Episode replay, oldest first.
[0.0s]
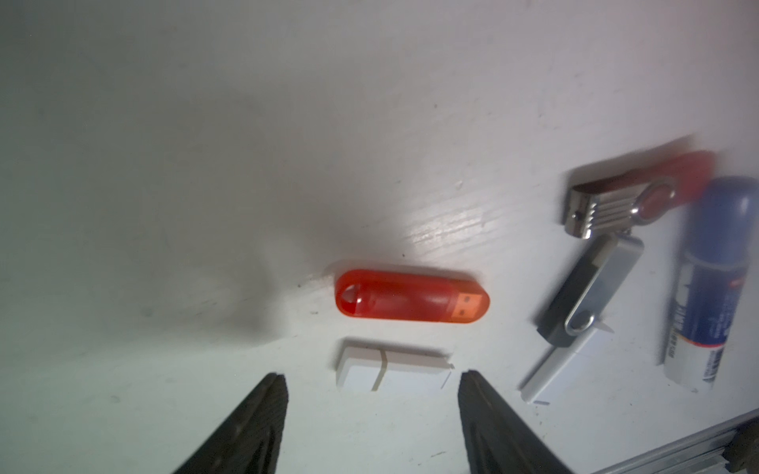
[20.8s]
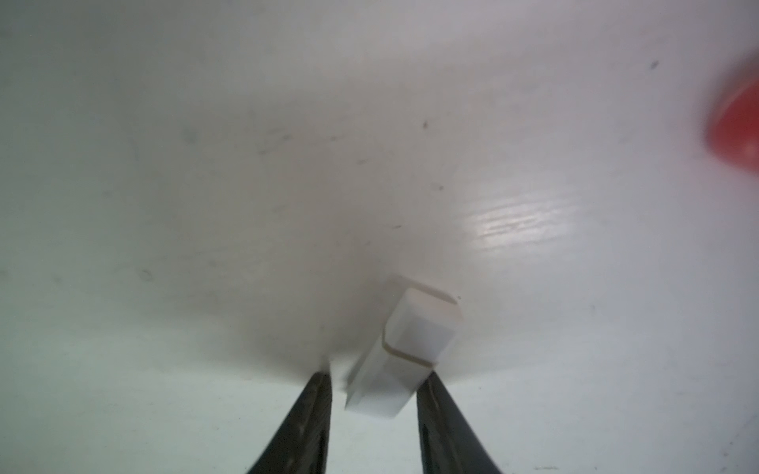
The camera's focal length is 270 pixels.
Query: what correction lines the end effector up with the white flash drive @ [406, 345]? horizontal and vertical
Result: Right 8 millimeters; up 28 millimeters
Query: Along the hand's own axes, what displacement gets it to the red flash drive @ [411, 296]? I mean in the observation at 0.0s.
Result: Right 13 millimeters; up 22 millimeters; forward 18 millimeters
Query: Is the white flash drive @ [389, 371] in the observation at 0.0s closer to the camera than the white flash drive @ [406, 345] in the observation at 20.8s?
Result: No
